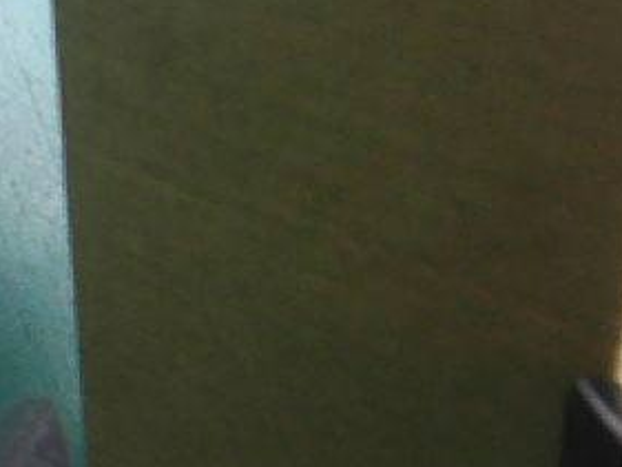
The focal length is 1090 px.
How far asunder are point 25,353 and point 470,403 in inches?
11.14

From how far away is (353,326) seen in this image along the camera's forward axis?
140 millimetres

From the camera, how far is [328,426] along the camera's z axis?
0.15 m

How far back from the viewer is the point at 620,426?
0.342 ft

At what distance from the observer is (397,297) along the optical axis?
13.4 cm

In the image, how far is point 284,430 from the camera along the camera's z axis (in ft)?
0.51

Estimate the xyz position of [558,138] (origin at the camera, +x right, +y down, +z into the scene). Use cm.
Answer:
(2.6, -1.0, 11.3)

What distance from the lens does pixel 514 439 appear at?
0.13 m

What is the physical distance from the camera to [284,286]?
0.480 feet

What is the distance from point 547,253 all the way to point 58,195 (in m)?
0.33

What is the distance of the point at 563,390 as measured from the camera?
12.3 centimetres

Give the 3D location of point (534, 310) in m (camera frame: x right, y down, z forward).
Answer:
(0.025, 0.009, 0.122)

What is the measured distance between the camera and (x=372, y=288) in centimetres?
13.6

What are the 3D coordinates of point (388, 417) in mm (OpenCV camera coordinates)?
(10, 24, 142)
